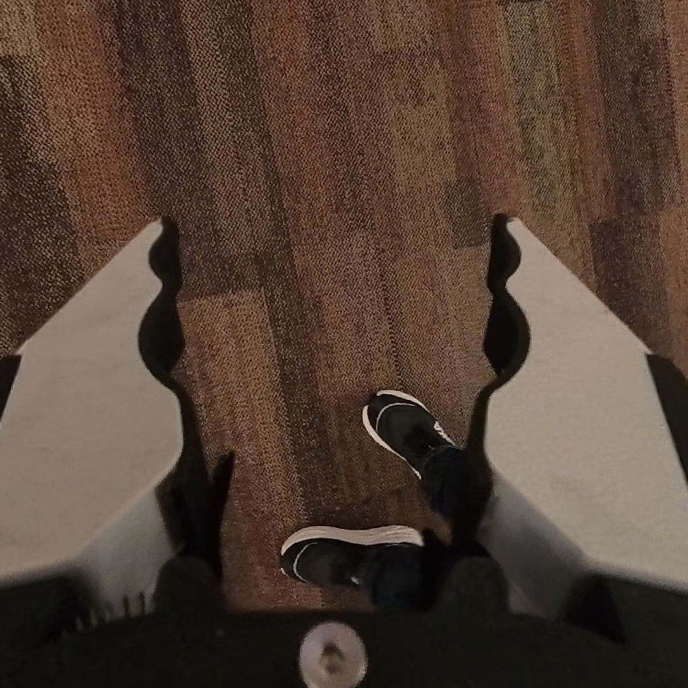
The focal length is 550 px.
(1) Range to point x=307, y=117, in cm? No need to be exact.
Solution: About 107 cm.
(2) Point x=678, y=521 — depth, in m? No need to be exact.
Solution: About 0.07 m.
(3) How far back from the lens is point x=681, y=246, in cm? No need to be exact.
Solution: About 131 cm.
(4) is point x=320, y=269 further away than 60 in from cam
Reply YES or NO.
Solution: NO.
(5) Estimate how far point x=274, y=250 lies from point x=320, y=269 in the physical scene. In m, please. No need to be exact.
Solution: About 0.10 m.
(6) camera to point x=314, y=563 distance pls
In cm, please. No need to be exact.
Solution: About 118 cm.
